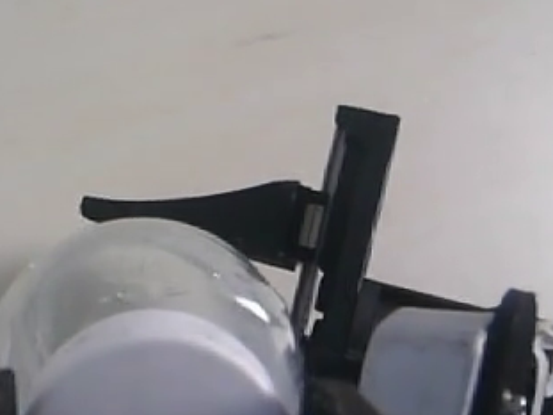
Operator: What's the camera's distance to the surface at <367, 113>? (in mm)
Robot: 264mm.
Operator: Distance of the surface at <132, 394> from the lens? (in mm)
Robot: 101mm.
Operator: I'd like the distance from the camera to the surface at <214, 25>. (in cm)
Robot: 39cm.
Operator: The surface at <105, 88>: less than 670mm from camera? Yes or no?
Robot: Yes.
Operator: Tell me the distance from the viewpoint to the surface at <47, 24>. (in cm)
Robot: 36cm.
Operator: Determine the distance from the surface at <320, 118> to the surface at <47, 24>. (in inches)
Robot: 5in.
